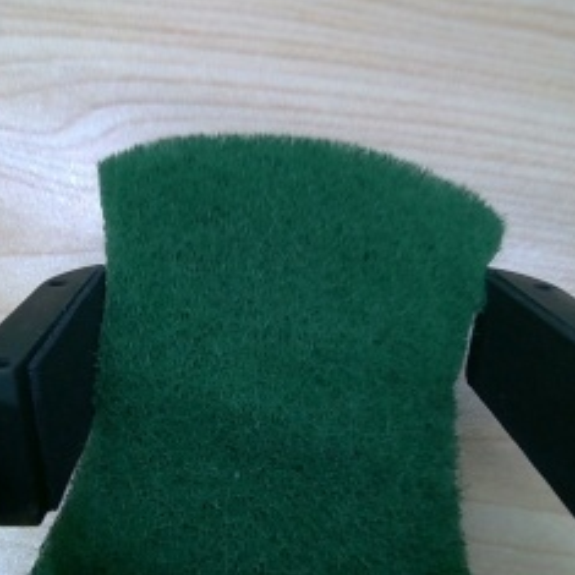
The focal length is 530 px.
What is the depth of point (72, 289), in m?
0.087
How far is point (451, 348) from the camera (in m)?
0.086
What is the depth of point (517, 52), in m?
0.141
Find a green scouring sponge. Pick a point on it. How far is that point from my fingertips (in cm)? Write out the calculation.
Where the fingertips would meet: pixel (290, 324), depth ≈ 11.2 cm
Green scouring sponge: pixel (297, 253), depth ≈ 8.7 cm
Ahead = object depth - fingertip depth = 8.7 - 11.2 = -2.5 cm
Right of the fingertips ≈ -0.1 cm
Down from the fingertips ≈ -1.3 cm
Distance = √(ahead² + right² + down²) = √((-2.5)² + (-0.1)² + (-1.3)²) = 2.8 cm
